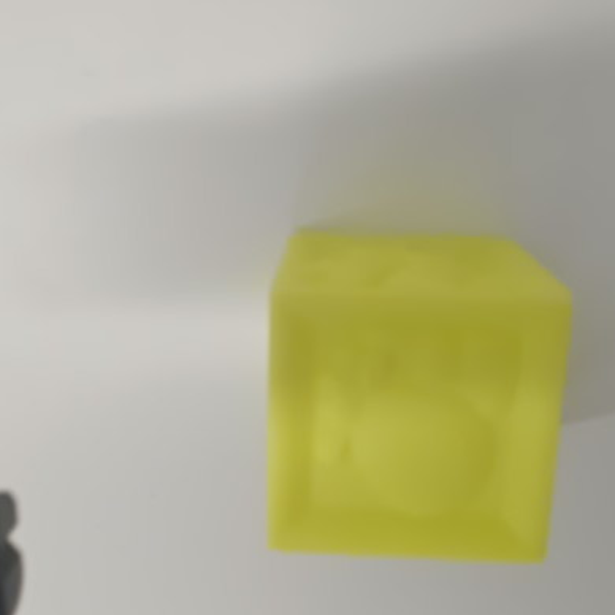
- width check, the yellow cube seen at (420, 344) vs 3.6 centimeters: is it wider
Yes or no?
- yes
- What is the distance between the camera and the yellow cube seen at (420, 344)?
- It's 5.7 inches away.
